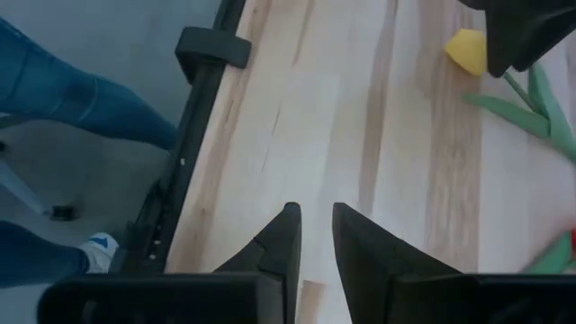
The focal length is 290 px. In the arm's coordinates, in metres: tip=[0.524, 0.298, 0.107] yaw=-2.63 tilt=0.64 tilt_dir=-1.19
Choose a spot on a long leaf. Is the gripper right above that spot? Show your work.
Long leaf: at (528, 121)
Spot straight below the gripper: (288, 228)
Gap right in the image ≈ 0.221 m
Gap up in the image ≈ 0.097 m
Image right, in the arm's axes = (cos(yaw), sin(yaw)) = (cos(-2.63), sin(-2.63)) = (-0.872, -0.490)
Image up, in the arm's axes = (-sin(yaw), cos(yaw)) = (0.490, -0.872)
Move = gap right × image right + gap up × image up = 0.221 × (-0.872, -0.490) + 0.097 × (0.490, -0.872) = (-0.145, -0.193) m
Goal = tip + move = (0.524, 0.298) + (-0.145, -0.193) = (0.379, 0.105) m
Distance to move = √((-0.145)² + (-0.193)²) = 0.241 m
Lined up (within 0.02 m)? 0.241 ≥ 0.02, so no
